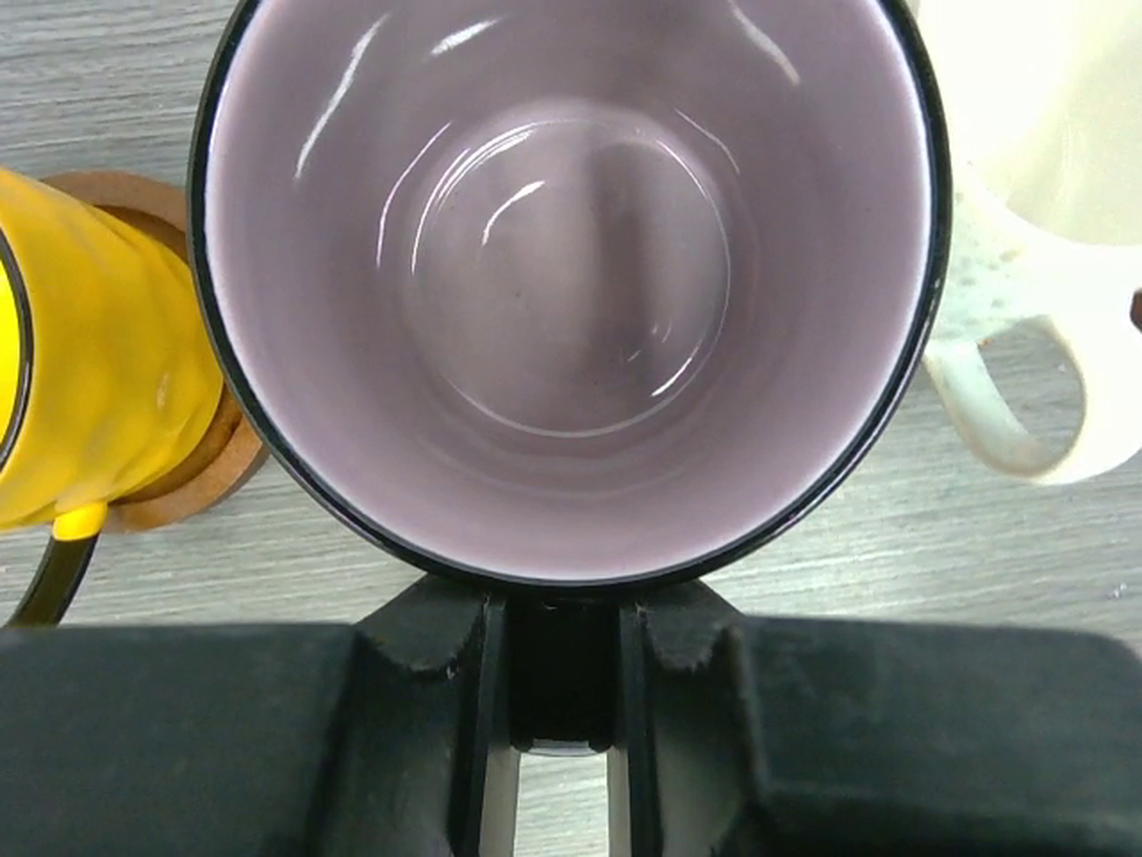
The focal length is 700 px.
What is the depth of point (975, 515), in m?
0.226
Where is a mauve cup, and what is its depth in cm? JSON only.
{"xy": [568, 277], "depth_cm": 12.8}
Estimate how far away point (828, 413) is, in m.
0.088
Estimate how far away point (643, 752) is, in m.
0.063
